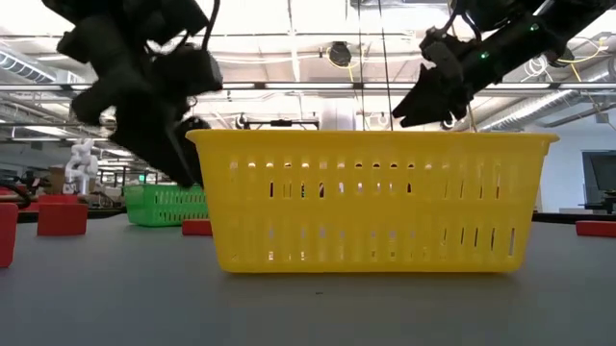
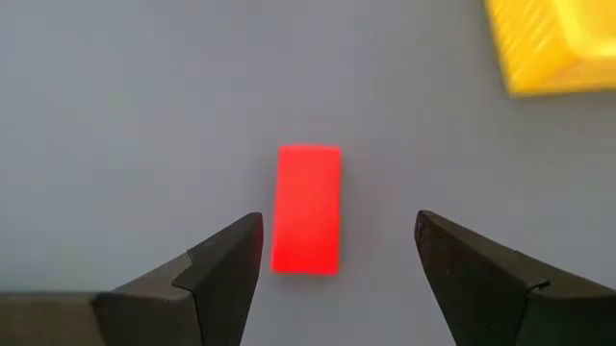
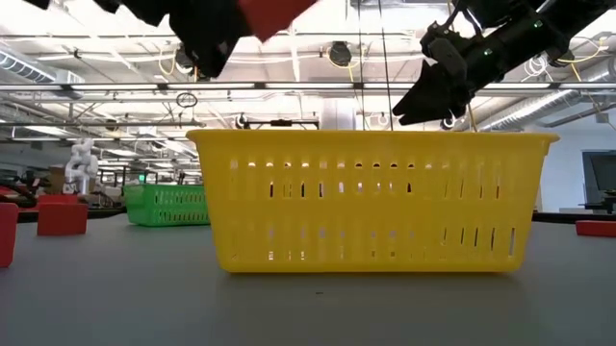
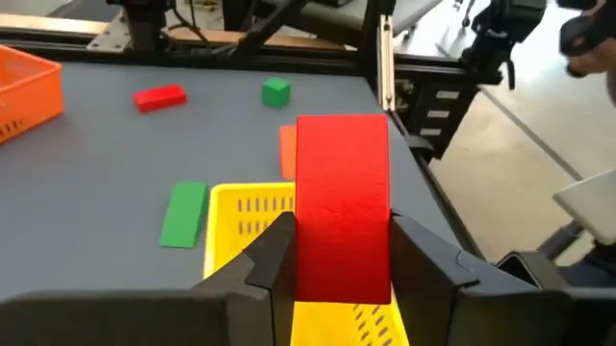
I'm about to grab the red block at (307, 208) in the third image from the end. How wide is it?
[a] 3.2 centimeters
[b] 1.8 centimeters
[a] 3.2 centimeters
